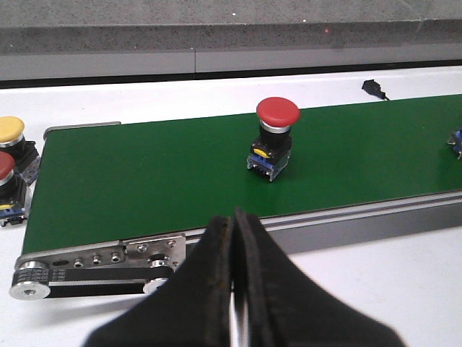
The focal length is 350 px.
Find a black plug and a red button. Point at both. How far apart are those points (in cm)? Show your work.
Black plug: at (371, 87), depth ≈ 60.3 cm
Red button: at (278, 112), depth ≈ 30.3 cm
Difference across the image ≈ 21.1 cm
Depth difference = 60.3 - 30.3 = 30.0 cm
Distance = sqrt(difference across the image^2 + depth difference^2) = sqrt(21.1^2 + 30.0^2) = 36.7 cm
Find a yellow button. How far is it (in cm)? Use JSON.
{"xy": [11, 126], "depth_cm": 37.6}
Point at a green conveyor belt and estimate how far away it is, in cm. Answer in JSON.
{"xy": [127, 181], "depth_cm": 34.0}
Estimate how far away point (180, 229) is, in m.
0.306
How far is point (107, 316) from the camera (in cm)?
31.9
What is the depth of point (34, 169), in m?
0.414
